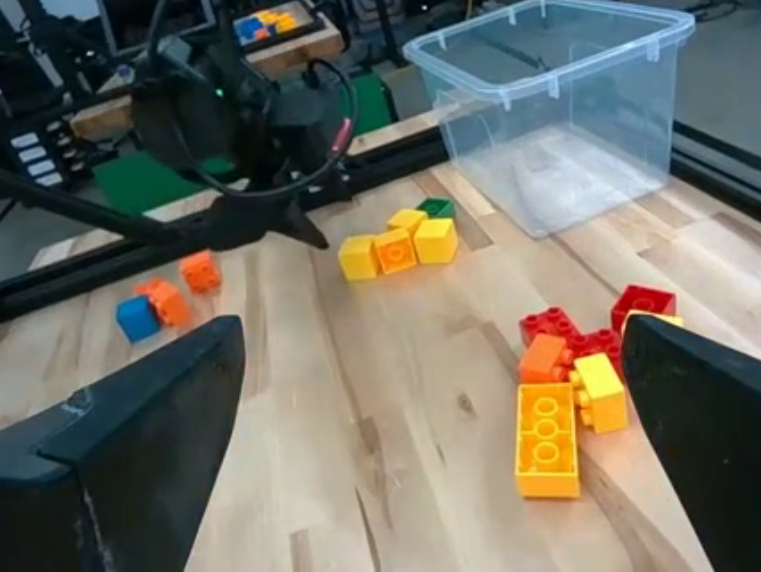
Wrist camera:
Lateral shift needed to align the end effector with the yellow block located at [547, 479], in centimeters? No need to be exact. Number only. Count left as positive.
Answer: -7
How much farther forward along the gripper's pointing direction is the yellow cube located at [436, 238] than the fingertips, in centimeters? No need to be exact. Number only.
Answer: 39
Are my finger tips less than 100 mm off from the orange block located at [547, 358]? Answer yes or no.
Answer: no
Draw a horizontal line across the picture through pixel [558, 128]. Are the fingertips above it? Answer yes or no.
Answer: no
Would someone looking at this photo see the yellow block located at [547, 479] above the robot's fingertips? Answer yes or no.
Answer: no
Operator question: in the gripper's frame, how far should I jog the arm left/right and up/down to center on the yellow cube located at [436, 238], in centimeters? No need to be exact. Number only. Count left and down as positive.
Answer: [-3, 12]
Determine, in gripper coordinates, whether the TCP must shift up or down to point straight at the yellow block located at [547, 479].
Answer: down
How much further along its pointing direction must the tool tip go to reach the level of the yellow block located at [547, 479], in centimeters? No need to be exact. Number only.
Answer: 14
